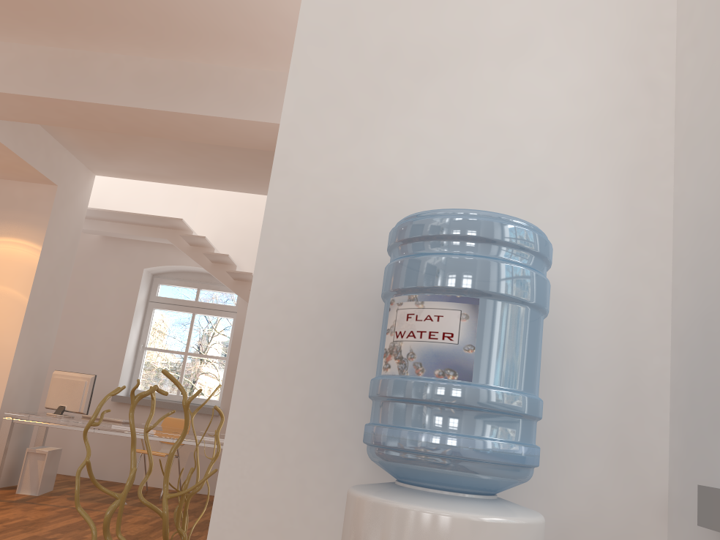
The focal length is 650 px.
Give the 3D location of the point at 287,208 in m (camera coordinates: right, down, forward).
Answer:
(-0.20, -0.17, 1.81)

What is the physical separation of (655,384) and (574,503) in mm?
372

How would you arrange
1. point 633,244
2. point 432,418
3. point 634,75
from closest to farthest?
point 432,418 → point 633,244 → point 634,75

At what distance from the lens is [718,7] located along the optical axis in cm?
165

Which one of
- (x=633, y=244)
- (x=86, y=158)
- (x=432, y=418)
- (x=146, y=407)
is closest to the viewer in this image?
(x=432, y=418)

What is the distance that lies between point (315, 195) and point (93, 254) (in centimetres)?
746

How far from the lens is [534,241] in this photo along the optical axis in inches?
53.3

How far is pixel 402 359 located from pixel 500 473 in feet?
0.94

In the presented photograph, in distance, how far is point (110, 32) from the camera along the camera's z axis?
4.44m

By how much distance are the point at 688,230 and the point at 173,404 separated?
721 centimetres

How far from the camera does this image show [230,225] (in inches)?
336

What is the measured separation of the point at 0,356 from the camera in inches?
246

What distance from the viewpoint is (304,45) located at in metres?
1.93

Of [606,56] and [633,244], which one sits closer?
[633,244]

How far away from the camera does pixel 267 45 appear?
14.2ft

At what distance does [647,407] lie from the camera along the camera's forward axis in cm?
166

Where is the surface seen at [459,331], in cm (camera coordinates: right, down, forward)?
(20, 12, 128)

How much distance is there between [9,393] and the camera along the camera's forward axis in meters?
6.26

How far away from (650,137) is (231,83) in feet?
11.2

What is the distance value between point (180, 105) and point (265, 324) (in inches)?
130

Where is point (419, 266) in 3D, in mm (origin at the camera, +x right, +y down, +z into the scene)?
(124, -7, 1344)

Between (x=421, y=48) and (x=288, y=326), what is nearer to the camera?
(x=288, y=326)

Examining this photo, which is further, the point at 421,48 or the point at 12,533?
the point at 12,533
